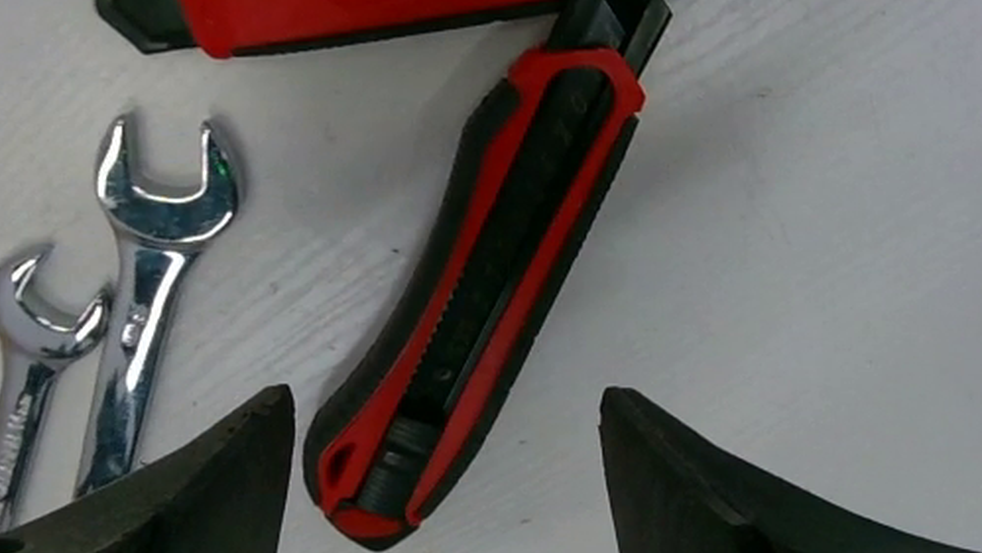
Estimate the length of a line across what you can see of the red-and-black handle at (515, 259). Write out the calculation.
True size ~ 3.1 cm
Opposite edges: (438, 220), (560, 283)
Apparent size = sqrt((560 - 438)**2 + (283 - 220)**2) = 137 px
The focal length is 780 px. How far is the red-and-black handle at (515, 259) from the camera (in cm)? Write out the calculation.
Distance = focal length * true size / apparent size = 780 * 3.1 / 137 = 17.6 cm
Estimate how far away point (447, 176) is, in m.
0.18
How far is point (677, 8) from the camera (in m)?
0.17
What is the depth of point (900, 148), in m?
0.18
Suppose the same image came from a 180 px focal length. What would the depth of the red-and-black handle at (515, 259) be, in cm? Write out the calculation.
Distance = focal length * true size / apparent size = 180 * 3.1 / 137 = 4.1 cm
